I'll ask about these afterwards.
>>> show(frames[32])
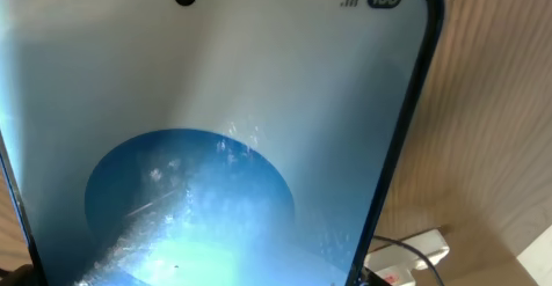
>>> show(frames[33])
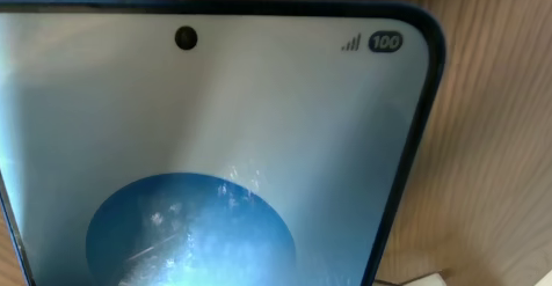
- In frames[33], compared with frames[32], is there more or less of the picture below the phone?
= less
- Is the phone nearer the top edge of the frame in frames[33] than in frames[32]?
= no
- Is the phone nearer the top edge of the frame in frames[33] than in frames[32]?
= no
